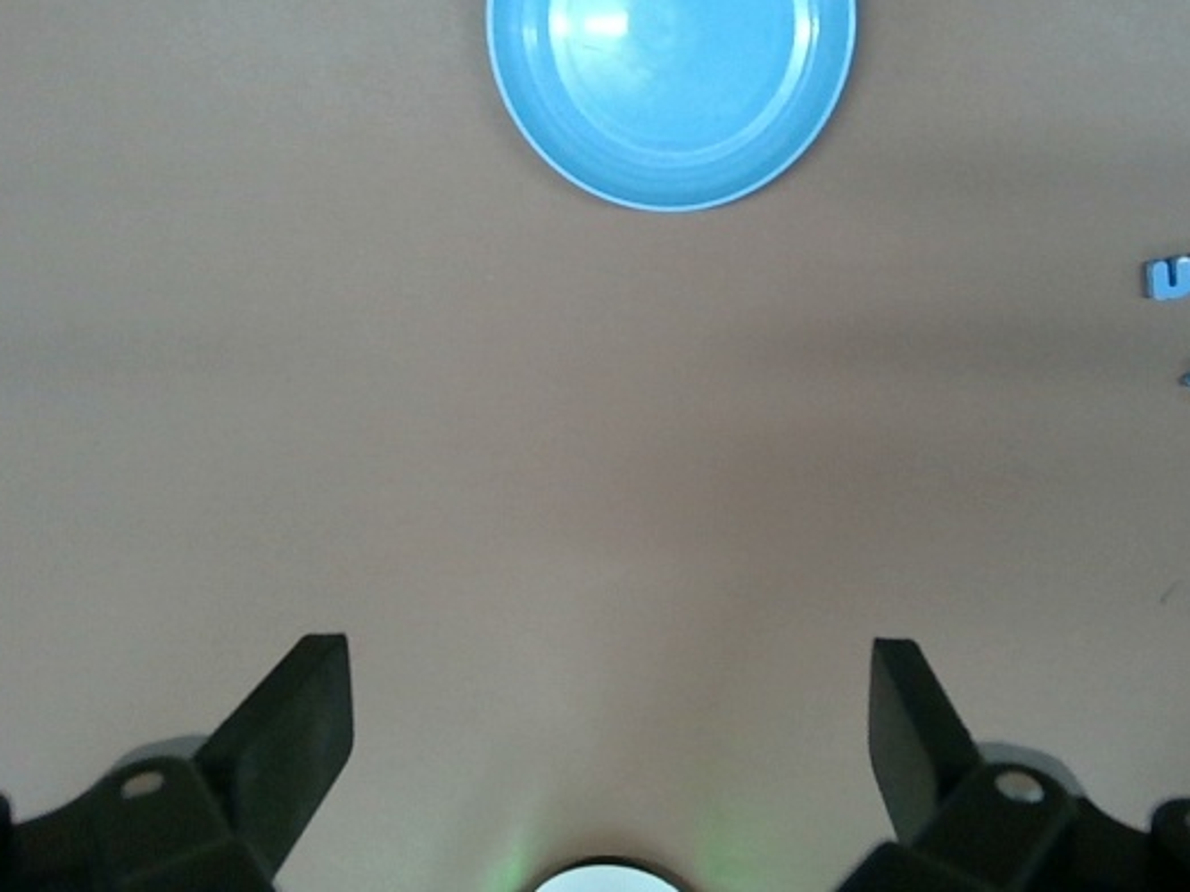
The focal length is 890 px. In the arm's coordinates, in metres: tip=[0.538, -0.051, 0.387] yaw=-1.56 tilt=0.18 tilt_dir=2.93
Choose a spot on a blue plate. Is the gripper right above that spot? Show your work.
Blue plate: pixel (670, 3)
Where the gripper would land: (672, 289)
Error right in the image ≈ 0.002 m
Error up in the image ≈ 0.164 m
Image right, in the arm's axes = (cos(yaw), sin(yaw)) = (cos(-1.56), sin(-1.56)) = (0.011, -1.000)
Image up, in the arm's axes = (-sin(yaw), cos(yaw)) = (1.000, 0.011)
Move = error right × image right + error up × image up = 0.002 × (0.011, -1.000) + 0.164 × (1.000, 0.011) = (0.164, 0.000) m
Goal = tip + move = (0.538, -0.051) + (0.164, 0.000) = (0.702, -0.051) m
Distance to move = √(0.164² + 0.000²) = 0.164 m
Lined up (within 0.02 m)? 0.164 ≥ 0.02, so no
